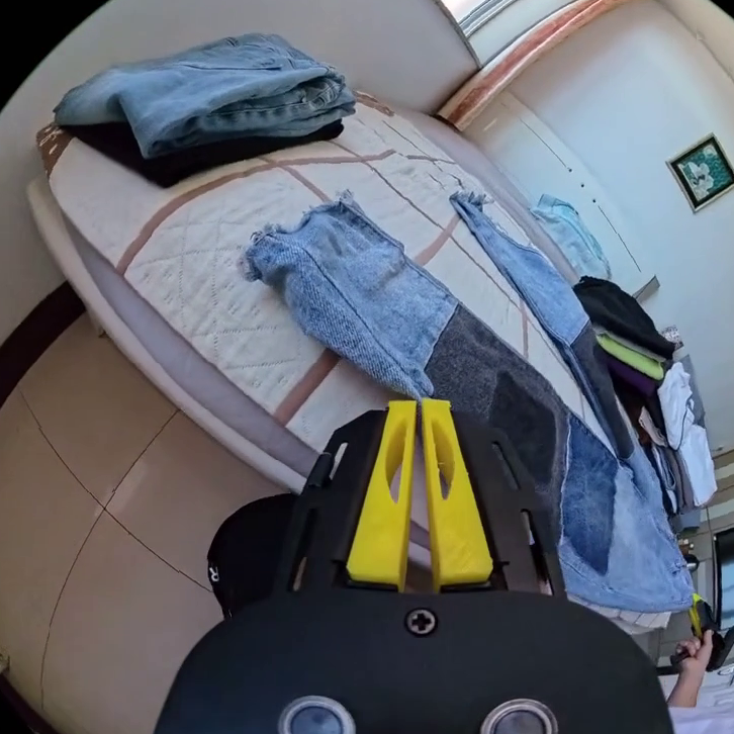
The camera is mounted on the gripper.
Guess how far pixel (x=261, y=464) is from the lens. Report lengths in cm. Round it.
25 centimeters.
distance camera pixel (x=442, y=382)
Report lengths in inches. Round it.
9 inches.
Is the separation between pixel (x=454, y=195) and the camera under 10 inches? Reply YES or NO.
NO.
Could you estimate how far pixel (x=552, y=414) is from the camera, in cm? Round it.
30 centimeters.
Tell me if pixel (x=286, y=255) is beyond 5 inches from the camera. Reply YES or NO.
YES.
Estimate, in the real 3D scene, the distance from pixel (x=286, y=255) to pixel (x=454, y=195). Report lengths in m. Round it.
0.50 meters.
